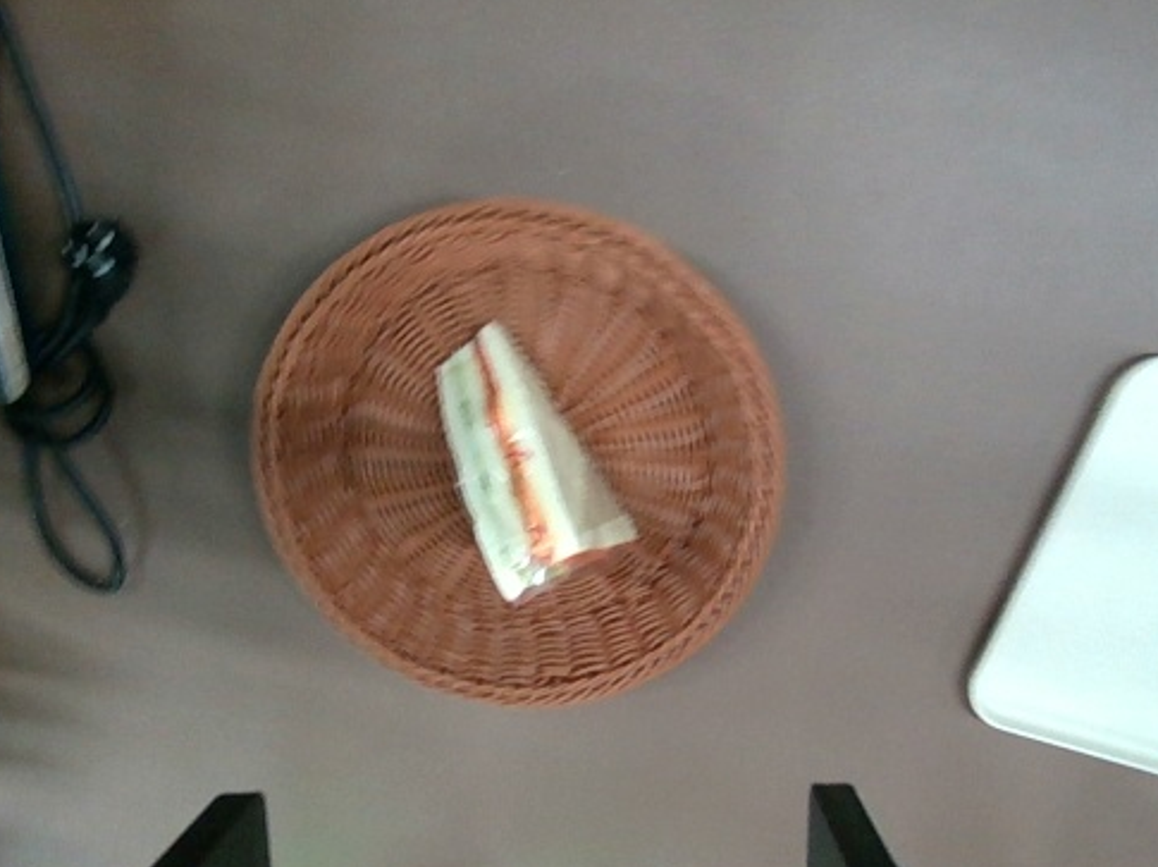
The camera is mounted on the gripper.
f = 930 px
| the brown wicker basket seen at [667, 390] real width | 0.288 m |
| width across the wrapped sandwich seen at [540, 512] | 0.069 m |
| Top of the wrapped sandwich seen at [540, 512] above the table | 0.127 m |
